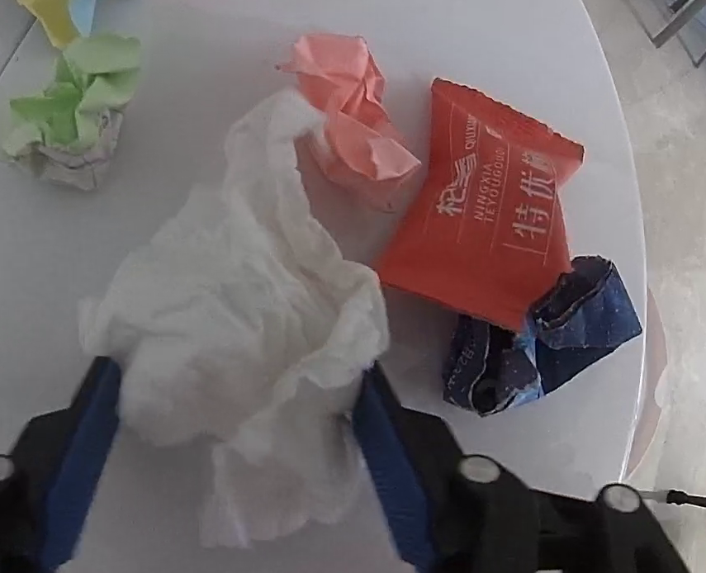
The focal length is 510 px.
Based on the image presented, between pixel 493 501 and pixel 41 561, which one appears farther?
pixel 493 501

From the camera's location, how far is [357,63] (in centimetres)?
13.4

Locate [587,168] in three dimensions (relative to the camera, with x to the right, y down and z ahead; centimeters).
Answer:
(9.3, -4.2, 17.8)

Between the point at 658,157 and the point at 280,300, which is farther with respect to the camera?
the point at 658,157

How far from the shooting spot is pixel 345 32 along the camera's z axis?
0.16 m

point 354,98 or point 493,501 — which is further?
point 354,98

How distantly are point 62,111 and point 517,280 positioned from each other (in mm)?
119

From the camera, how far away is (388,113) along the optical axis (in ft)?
0.51

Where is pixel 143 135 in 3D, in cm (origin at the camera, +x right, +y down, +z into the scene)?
(-5.9, -4.3, 13.1)

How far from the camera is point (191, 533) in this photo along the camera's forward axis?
0.12m

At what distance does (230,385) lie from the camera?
0.334ft

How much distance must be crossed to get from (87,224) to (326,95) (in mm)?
73

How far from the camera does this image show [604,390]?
0.529 feet

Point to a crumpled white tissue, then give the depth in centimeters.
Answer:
[244, 310], 10.4 centimeters

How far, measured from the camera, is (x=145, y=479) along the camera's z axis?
0.12 meters

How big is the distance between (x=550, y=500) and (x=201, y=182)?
11.6 centimetres

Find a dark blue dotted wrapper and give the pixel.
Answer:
(557, 343)

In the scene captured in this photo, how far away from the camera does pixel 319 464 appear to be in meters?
0.11

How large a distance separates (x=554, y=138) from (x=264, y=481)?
126 mm
